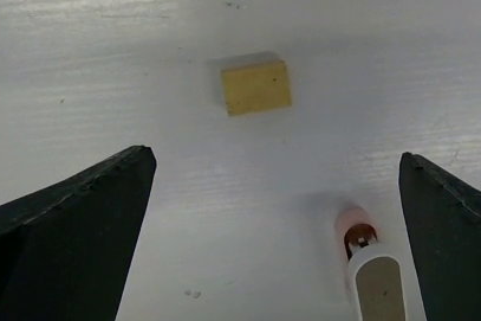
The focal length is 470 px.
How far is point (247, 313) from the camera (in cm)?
26.8
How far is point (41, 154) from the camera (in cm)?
22.7
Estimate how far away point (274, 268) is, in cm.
26.3
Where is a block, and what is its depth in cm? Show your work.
Pixel: (253, 87)
Endpoints: (225, 93), (288, 83)
Span in the image = √((288 − 225)² + (93 − 83)²) = 64 px
Real span ≈ 3.1 cm
Depth = focal length × real span ÷ span in the image = 470 × 3.1 ÷ 64 = 22.8 cm
